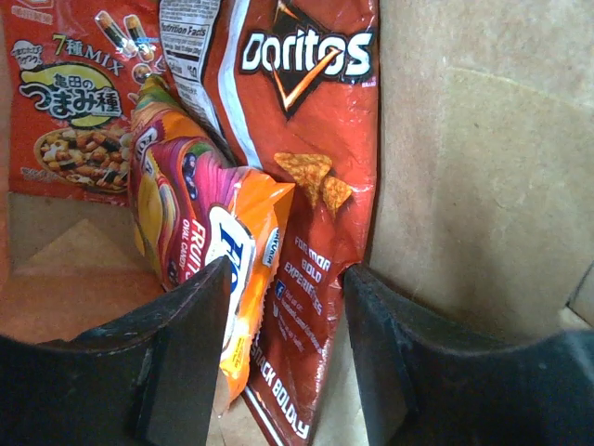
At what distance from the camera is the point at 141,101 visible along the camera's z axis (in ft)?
0.79

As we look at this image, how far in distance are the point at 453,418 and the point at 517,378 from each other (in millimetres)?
19

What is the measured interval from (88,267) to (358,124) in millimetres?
260

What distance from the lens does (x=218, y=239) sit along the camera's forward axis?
0.17 meters

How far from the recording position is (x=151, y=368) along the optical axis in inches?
2.57

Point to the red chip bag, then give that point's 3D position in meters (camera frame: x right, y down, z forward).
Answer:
(316,139), at (0.009, -0.030, 0.128)

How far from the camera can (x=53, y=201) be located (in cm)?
26.5

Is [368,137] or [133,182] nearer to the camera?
[368,137]

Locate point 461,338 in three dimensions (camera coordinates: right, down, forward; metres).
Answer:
(0.035, 0.023, 0.073)

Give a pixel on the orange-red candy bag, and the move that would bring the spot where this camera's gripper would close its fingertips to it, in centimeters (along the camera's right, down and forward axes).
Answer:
[196, 214], offset (-4.5, -2.5, 3.3)

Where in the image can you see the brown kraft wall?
[483, 166]

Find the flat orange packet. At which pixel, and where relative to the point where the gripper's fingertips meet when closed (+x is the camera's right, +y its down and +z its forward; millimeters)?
(74, 93), offset (-139, -105, 85)

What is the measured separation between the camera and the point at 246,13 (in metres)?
0.14

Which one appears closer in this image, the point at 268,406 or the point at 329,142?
the point at 329,142

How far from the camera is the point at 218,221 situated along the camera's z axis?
0.546 feet

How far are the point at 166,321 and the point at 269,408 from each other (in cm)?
10.9

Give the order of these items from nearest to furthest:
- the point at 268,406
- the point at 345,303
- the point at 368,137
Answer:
the point at 368,137 < the point at 345,303 < the point at 268,406

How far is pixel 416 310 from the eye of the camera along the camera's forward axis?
93mm

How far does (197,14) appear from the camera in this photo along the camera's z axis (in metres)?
0.17

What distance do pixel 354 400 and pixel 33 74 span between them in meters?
0.26

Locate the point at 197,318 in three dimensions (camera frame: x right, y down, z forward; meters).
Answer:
(-0.025, 0.025, 0.096)
